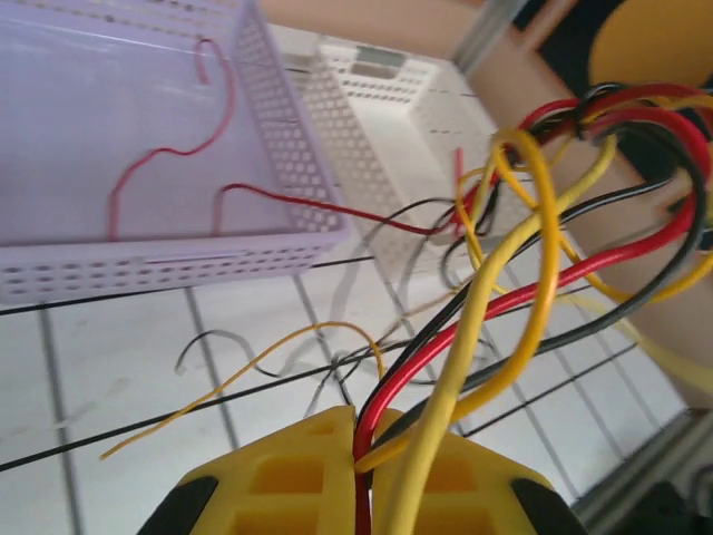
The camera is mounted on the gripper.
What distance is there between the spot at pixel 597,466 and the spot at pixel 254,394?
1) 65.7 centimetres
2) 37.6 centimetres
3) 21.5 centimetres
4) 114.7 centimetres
2) 37.6 centimetres
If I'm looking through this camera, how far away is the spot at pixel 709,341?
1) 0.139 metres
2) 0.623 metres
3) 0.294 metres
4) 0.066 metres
2) 0.623 metres
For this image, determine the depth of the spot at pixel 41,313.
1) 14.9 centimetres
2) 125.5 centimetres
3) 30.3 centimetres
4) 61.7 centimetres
3) 30.3 centimetres
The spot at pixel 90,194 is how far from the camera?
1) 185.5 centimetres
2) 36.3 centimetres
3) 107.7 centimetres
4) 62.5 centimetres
2) 36.3 centimetres
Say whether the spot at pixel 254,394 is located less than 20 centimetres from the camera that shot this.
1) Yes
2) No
2) No
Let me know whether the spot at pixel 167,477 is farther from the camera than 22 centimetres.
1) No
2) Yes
2) Yes
